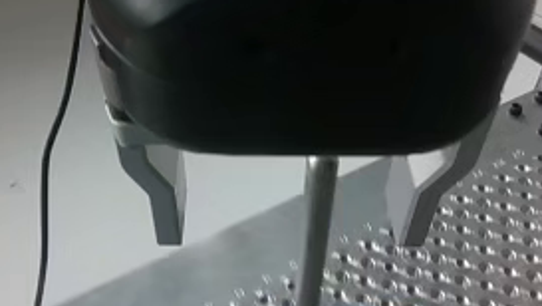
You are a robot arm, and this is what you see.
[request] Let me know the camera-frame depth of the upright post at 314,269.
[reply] 25.1 cm
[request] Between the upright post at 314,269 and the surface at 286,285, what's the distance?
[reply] 11.8 cm
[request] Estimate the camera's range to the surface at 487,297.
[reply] 36.1 cm
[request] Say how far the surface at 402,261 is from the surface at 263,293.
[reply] 9.1 cm
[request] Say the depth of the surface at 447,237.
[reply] 39.5 cm
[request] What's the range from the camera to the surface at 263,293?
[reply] 35.9 cm
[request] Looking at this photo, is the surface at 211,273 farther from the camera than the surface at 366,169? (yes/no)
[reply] no
